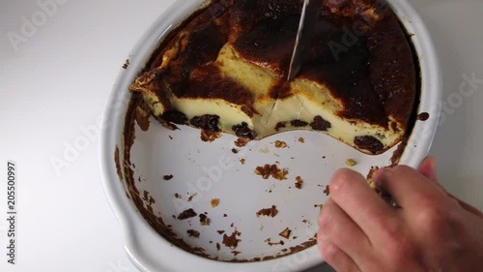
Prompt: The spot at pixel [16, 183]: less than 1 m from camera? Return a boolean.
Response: true

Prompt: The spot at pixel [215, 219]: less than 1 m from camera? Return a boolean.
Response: true

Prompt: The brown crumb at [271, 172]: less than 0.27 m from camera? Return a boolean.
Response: false

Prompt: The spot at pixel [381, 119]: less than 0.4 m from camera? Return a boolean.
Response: false

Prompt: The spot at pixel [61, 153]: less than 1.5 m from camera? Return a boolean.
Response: true

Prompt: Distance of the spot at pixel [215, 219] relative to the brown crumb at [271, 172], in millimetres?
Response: 57

